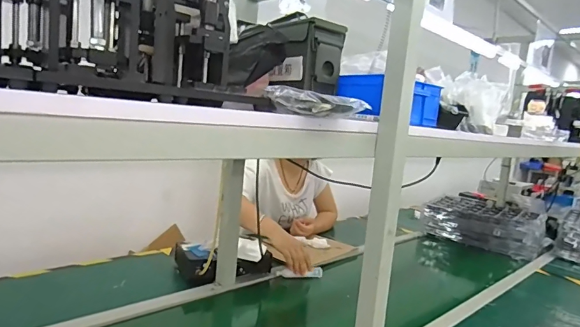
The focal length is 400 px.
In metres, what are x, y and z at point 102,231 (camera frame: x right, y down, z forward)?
(-0.921, 0.333, 1.963)

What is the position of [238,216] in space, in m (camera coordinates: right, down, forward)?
(-0.131, 0.134, 1.022)

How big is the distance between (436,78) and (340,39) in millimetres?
354

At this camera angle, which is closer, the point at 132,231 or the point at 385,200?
the point at 385,200

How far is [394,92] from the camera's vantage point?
2.167ft

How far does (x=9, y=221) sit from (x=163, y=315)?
111.9 centimetres

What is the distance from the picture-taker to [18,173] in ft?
5.13

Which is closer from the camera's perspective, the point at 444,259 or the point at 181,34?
the point at 181,34

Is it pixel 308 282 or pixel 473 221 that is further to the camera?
pixel 473 221

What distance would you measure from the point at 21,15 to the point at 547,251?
181.0 cm

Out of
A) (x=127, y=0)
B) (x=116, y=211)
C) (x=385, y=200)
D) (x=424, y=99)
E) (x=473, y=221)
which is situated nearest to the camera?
(x=127, y=0)

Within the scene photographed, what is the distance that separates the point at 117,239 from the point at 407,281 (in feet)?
4.78

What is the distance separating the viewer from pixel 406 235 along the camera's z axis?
1666 mm

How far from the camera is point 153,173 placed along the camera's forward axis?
2030 mm

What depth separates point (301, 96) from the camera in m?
0.53

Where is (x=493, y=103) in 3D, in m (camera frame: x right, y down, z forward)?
(0.578, -0.170, 1.139)

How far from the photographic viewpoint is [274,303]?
43.92 inches

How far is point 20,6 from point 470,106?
0.99 m

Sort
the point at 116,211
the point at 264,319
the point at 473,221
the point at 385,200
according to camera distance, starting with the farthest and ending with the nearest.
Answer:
the point at 116,211 > the point at 473,221 > the point at 264,319 > the point at 385,200

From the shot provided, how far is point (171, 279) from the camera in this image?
1.10m

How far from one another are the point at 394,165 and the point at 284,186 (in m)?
0.92

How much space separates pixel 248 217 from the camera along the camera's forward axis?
1035 millimetres

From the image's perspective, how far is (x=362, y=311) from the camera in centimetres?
70.8
